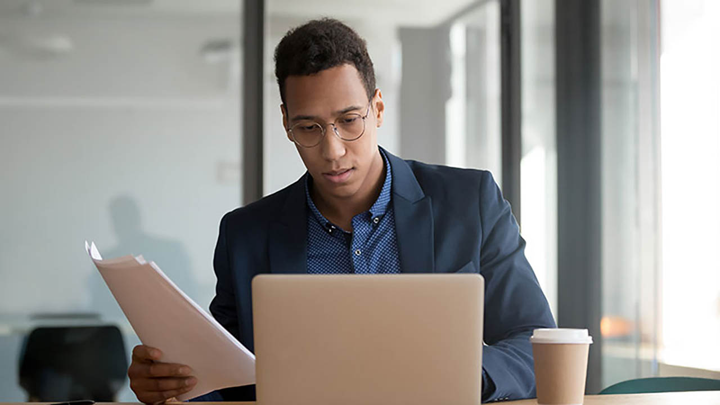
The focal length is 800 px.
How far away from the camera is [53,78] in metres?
3.34

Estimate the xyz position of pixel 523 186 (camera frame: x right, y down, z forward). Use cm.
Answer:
(78, -8, 380)

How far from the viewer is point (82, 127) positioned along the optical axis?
3365mm

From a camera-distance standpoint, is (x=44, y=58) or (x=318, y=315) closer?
(x=318, y=315)

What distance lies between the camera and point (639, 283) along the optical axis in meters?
3.26

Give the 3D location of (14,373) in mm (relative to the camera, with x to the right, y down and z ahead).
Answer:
(-1380, 683, 3211)

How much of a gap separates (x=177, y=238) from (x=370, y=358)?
2.48 m

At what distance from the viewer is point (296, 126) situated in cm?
168

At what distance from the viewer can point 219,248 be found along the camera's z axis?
1.83 metres

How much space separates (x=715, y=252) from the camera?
2.73 metres

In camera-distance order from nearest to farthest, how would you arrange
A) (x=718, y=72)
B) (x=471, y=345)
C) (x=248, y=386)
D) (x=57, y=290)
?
(x=471, y=345), (x=248, y=386), (x=718, y=72), (x=57, y=290)

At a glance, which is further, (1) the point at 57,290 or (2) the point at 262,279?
(1) the point at 57,290

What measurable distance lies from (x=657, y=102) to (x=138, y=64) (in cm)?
213

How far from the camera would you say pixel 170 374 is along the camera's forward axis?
1299 mm

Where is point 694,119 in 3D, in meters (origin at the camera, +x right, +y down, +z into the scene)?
(1.19, -0.29, 2.85)

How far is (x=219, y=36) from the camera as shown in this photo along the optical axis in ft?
11.5

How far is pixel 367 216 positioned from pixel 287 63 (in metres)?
0.37

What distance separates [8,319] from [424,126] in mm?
1952

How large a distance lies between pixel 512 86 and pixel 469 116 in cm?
27

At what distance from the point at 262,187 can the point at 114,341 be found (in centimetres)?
89

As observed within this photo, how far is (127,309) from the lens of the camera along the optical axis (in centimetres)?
130

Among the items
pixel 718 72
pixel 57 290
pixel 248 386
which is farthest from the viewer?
pixel 57 290

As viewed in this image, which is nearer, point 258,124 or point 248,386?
point 248,386
